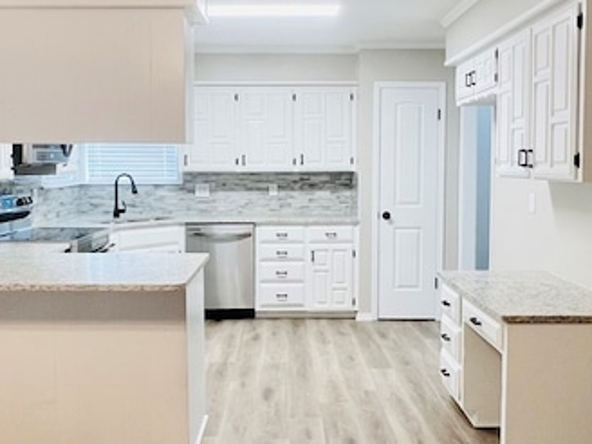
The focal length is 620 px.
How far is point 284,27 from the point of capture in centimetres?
473

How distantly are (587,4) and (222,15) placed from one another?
2459mm

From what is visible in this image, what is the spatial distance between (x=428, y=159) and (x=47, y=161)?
3.10 meters

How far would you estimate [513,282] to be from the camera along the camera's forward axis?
332cm

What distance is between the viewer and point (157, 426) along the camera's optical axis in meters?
2.96

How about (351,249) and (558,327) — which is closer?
(558,327)

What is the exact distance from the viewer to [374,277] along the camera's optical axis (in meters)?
5.56

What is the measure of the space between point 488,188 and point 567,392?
309 centimetres

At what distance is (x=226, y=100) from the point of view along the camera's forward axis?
18.7ft

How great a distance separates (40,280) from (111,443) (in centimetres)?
84

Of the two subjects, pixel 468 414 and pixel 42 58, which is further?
pixel 468 414

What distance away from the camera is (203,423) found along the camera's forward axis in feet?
11.0

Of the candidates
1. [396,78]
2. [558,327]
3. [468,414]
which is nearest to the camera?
[558,327]

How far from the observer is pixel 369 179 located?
5475 millimetres

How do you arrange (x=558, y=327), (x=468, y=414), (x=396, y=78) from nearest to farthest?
(x=558, y=327) → (x=468, y=414) → (x=396, y=78)

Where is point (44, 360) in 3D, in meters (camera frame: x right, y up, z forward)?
(-1.17, -0.64, 2.93)

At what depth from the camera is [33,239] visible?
13.9ft

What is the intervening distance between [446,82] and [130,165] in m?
3.03

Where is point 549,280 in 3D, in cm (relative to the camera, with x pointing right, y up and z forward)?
(135, -31, 335)

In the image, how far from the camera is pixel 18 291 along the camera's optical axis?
9.34 ft

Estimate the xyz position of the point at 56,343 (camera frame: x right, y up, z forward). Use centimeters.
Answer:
(-111, -56, 293)

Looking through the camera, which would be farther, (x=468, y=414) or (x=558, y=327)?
(x=468, y=414)

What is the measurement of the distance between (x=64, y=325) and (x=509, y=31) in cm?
269
